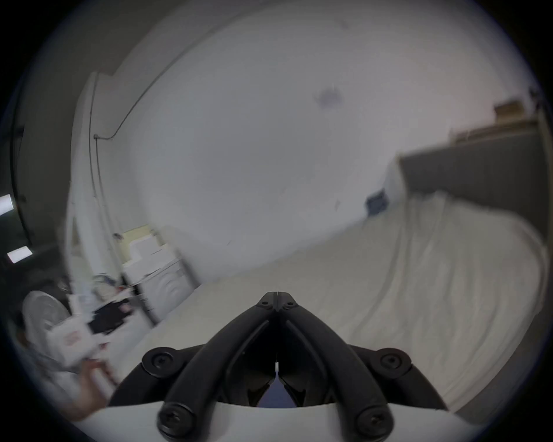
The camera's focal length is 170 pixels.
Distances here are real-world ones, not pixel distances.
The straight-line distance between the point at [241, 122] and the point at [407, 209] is 1.4 metres.
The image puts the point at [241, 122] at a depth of 1.2 metres.
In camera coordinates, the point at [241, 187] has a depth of 1.4 metres.
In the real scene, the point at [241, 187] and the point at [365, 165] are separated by 1.0 metres, point to point.
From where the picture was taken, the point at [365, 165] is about 1.1 metres away.
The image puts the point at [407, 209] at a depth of 0.8 metres.
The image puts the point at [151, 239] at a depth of 1.3 metres.
